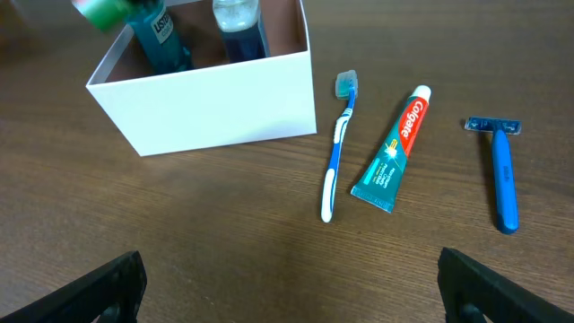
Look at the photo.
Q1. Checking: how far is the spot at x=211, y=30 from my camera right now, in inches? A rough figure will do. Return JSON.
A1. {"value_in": 16}

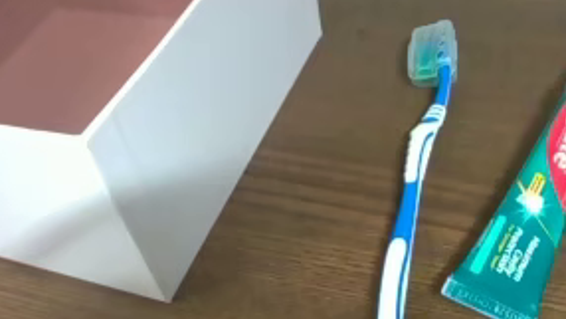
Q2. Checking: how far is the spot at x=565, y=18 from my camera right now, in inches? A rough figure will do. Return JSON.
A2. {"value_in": 14}

